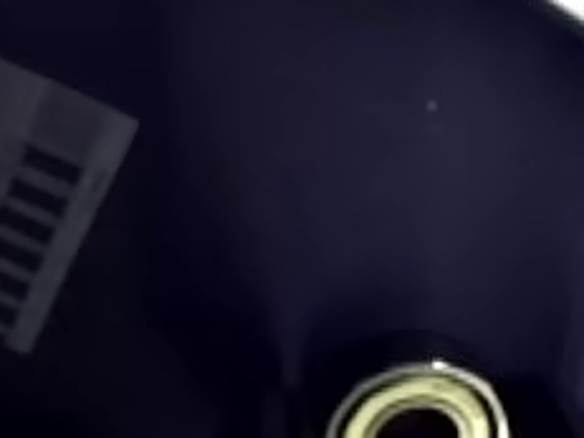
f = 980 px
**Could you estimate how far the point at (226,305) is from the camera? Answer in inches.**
I'd estimate 7 in.

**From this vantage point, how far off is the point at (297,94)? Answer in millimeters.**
The camera is 159 mm from the point at (297,94).

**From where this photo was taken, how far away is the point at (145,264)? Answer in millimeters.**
169 mm or so.

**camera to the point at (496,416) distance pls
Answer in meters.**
Its depth is about 0.17 m.

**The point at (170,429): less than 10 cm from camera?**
No.

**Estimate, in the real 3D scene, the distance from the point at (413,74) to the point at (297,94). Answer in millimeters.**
19 mm

